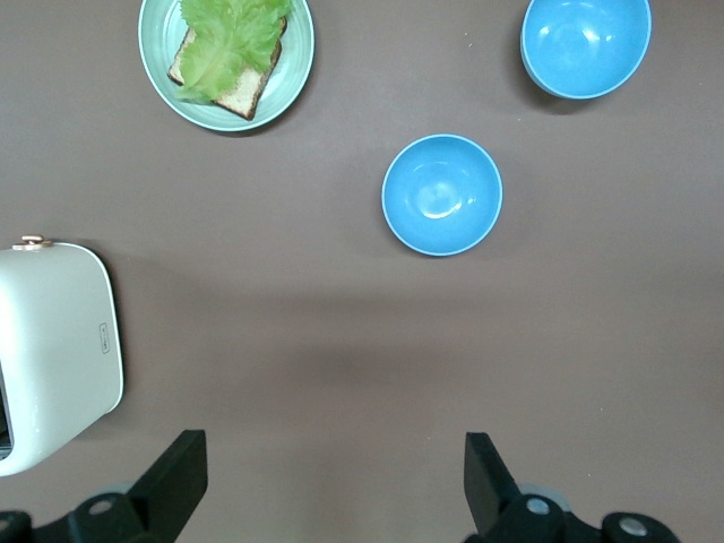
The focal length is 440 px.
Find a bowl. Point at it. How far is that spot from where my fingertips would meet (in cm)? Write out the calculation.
Where the fingertips would meet: at (338, 442), depth ≈ 16.4 cm
Bowl: at (582, 45), depth ≈ 49.9 cm
Ahead = object depth − fingertip depth = 49.9 − 16.4 = 33.5 cm
Right of the fingertips ≈ 25.9 cm
Down from the fingertips ≈ -32.7 cm
Straight-line distance = √(ahead² + right² + down²) = √(33.5² + 25.9² + (-32.7)²) = 53.5 cm
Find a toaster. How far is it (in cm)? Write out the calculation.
Pixel: (61, 372)
Edges: (61, 242), (61, 446)
Span in the image = 446 − 242 = 204 px
True span ≈ 23.3 cm
Depth = focal length × true span / span in the image = 440 × 23.3 / 204 = 50.3 cm
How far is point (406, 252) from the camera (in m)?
0.550
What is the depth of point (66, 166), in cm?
53.8
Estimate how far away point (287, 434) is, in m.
0.598
